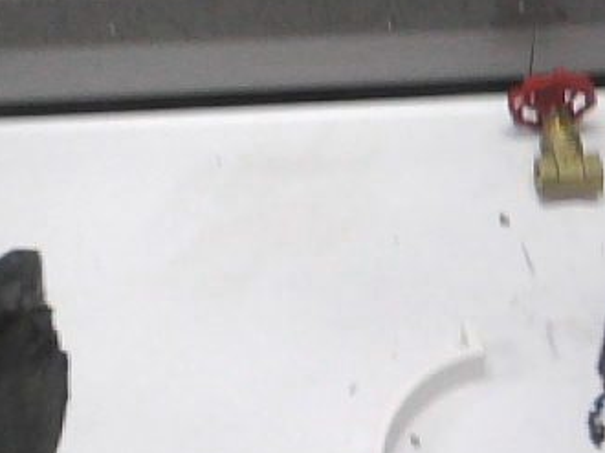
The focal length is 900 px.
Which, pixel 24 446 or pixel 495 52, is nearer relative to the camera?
pixel 24 446

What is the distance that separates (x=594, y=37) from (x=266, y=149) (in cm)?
21.3

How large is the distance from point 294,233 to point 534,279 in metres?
0.130

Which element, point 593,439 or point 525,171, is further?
point 525,171

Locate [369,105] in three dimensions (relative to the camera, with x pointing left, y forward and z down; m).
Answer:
(-0.043, 0.571, -0.077)

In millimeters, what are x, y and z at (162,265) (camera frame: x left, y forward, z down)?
(75, 490, 20)

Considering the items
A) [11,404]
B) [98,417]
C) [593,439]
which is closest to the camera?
[11,404]

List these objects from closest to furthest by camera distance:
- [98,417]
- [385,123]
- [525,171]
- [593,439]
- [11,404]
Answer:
[11,404] → [593,439] → [98,417] → [525,171] → [385,123]

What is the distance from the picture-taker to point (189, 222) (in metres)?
0.511

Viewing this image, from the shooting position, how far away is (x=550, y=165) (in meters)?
0.487

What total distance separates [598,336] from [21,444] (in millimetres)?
370

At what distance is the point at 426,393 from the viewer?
16.37 inches

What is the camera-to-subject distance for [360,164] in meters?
0.532

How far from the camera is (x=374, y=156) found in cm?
53.7

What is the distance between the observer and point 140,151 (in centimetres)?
55.8

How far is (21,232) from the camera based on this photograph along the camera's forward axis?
0.517m

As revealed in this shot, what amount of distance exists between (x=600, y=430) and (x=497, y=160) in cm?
18.5

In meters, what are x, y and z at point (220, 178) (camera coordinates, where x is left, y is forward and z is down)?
(0.048, 0.534, -0.028)

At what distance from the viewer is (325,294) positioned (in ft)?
1.526

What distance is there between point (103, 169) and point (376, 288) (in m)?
0.190

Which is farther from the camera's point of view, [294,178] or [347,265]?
[294,178]

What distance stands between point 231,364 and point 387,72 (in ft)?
0.726

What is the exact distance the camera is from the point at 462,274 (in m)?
0.466
